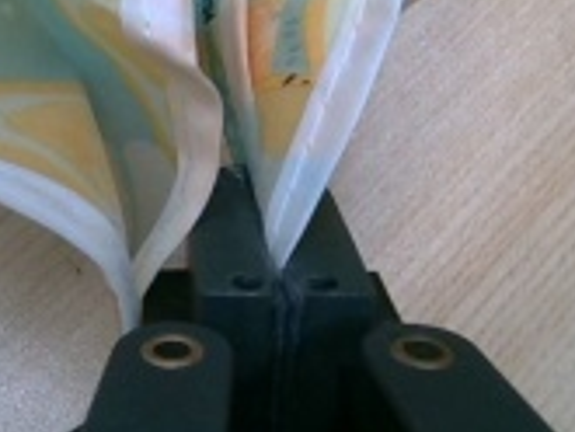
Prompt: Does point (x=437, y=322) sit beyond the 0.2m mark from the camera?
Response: No.

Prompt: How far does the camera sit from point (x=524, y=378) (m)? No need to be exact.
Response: 0.12m.

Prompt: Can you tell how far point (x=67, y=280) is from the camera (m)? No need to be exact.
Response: 0.12m.

